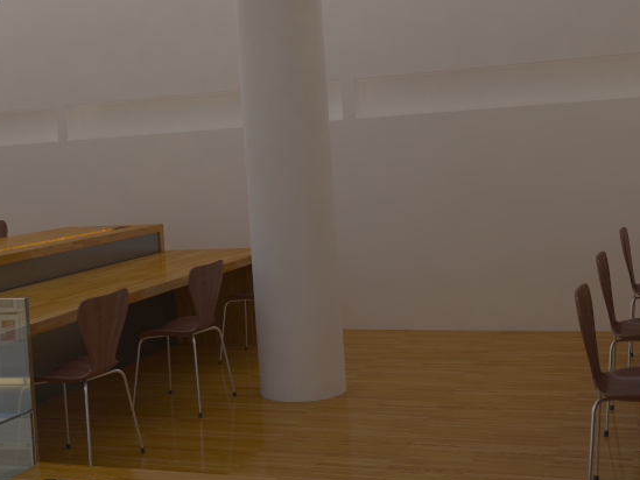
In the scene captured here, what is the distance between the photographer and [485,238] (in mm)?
6577

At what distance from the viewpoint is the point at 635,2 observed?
616cm

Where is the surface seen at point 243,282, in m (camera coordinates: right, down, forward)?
(-0.49, 0.27, 6.55)

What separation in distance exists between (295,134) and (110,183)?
9.28 ft

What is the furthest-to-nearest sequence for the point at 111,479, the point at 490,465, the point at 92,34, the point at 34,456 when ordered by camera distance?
the point at 92,34
the point at 490,465
the point at 34,456
the point at 111,479

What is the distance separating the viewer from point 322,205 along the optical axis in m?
5.01

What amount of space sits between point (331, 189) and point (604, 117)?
81.7 inches

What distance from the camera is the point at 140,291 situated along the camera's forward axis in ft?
15.7

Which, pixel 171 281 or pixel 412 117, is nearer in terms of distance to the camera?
pixel 171 281

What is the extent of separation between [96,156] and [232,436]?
11.4ft

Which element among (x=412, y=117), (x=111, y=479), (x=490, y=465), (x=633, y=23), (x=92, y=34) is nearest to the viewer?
(x=111, y=479)

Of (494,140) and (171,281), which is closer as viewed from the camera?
(171,281)

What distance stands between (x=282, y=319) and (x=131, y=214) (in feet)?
8.80

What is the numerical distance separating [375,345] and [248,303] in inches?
33.3

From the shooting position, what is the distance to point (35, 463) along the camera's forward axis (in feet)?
11.2

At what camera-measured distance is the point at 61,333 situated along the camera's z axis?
544 cm

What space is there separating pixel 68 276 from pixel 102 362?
1.57 meters

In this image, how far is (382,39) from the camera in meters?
6.64

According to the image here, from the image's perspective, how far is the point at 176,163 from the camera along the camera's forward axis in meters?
7.20

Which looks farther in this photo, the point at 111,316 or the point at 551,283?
the point at 551,283

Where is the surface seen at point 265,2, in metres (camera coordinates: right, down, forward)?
(-0.26, -1.13, 4.87)

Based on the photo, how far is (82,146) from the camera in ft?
24.3

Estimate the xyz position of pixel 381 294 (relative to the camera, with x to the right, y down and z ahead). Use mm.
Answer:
(396, 348, 6828)
